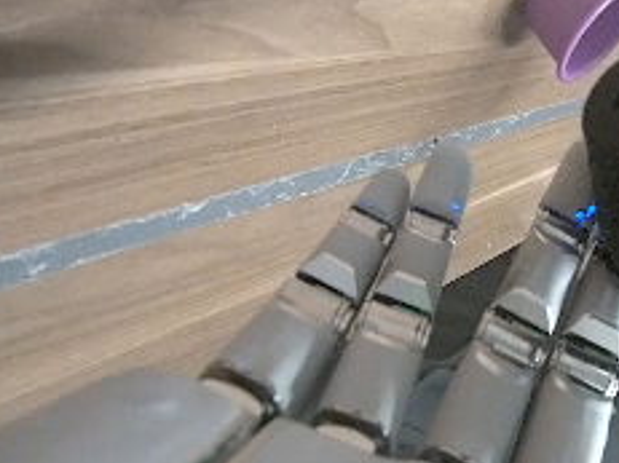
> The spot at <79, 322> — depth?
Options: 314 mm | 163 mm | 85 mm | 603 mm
314 mm
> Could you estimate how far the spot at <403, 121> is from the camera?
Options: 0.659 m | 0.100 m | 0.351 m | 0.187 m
0.351 m
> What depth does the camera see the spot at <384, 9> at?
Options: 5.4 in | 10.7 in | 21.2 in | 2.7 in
10.7 in
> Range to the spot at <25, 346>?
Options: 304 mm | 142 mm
304 mm
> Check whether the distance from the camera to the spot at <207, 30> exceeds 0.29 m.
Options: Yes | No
No
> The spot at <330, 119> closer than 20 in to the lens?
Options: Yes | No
Yes
